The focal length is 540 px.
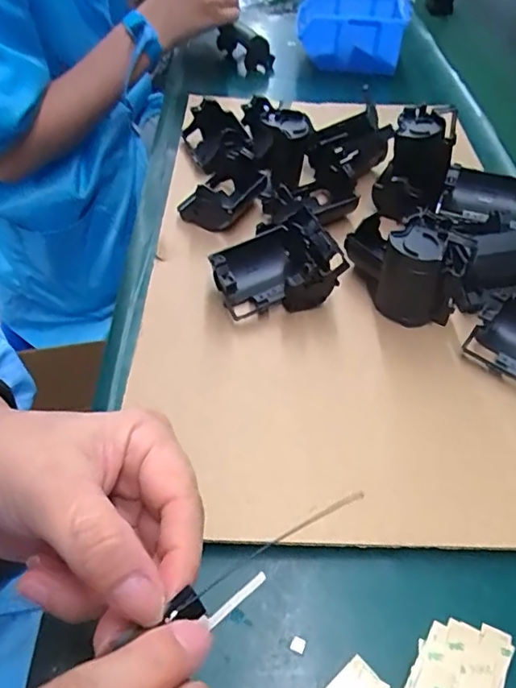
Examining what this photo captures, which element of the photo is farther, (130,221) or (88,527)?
(130,221)

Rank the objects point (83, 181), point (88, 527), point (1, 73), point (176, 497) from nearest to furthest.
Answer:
point (88, 527) → point (176, 497) → point (1, 73) → point (83, 181)

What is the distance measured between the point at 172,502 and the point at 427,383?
21.5cm

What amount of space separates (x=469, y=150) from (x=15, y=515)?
548 mm

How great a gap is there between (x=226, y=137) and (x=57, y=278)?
40.7 cm

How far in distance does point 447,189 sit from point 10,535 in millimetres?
419

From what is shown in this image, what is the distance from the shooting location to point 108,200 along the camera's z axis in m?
0.754

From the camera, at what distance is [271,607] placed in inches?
10.01

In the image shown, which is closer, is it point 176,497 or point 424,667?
point 176,497

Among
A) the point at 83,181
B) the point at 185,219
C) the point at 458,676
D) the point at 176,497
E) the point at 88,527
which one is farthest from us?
the point at 83,181

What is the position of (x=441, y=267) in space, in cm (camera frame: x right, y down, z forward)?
(11.5, -4.8, 33.7)

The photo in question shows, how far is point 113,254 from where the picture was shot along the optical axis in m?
0.784

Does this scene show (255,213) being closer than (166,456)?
No

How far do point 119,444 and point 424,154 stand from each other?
1.213ft

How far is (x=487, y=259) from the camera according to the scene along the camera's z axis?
1.233 feet

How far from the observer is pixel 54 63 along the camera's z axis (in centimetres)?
63.7

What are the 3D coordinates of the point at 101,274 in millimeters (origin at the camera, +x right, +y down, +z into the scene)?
(-231, -103, 796)

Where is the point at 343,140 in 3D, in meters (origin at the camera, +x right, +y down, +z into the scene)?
(0.075, -0.179, 0.472)

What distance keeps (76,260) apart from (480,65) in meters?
0.843

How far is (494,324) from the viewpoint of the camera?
0.362m

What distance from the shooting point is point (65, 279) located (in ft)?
2.593

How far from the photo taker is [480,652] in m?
0.240

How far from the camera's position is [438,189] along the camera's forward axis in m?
0.468
